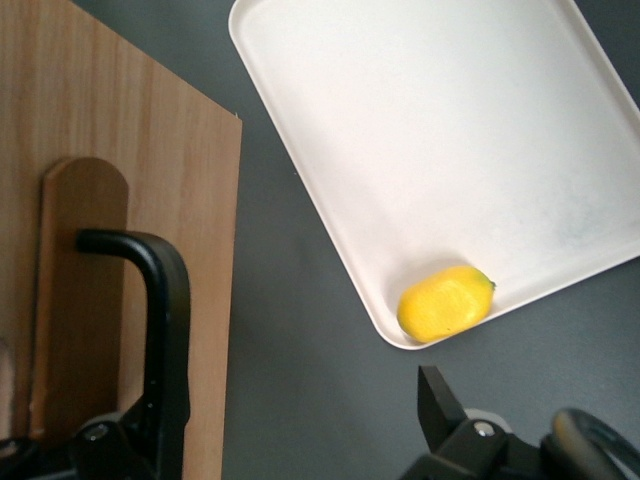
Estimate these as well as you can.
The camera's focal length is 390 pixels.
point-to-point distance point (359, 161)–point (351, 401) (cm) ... 23
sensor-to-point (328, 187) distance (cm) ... 37
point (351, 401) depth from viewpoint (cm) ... 38
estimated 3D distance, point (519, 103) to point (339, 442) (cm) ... 36
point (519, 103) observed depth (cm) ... 33
